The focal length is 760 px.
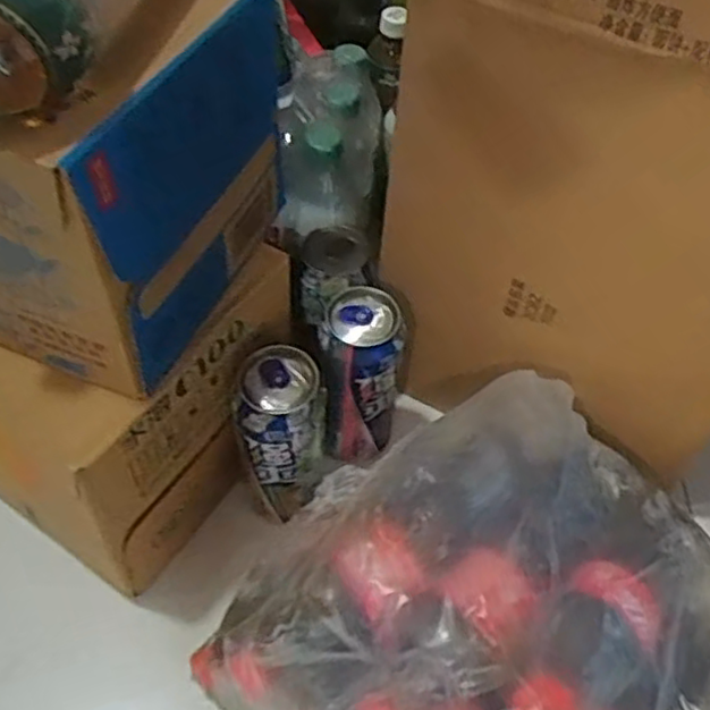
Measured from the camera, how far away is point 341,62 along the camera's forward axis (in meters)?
0.634

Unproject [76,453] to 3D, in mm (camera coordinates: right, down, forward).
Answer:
(-156, 53, 441)

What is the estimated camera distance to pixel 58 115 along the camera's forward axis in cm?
32.7

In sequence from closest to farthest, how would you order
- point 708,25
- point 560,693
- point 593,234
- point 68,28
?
point 68,28
point 708,25
point 560,693
point 593,234

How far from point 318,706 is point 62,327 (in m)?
0.249

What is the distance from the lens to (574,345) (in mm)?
542

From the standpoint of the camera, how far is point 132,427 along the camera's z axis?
1.528ft

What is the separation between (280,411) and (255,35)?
23.9 cm

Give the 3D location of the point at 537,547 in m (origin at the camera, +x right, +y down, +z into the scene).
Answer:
(0.107, 0.111, 0.468)

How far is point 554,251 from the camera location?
19.75 inches

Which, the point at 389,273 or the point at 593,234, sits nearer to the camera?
the point at 593,234

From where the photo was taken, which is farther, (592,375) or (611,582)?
(592,375)

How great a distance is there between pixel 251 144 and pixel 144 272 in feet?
0.382

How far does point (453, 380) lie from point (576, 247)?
18.5cm

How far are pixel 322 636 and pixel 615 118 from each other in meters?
0.332

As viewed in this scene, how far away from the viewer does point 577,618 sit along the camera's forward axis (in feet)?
1.530

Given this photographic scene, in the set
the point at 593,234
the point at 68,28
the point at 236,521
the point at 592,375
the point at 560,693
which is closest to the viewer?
the point at 68,28

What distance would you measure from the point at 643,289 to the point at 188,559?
39.1cm

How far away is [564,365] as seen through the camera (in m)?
0.560

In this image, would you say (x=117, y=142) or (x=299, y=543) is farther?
(x=299, y=543)

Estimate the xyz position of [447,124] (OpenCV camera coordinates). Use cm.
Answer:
(5.6, -14.0, 44.6)

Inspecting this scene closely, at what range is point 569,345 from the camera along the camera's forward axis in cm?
54.5

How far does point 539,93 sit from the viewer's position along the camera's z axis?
1.386 ft
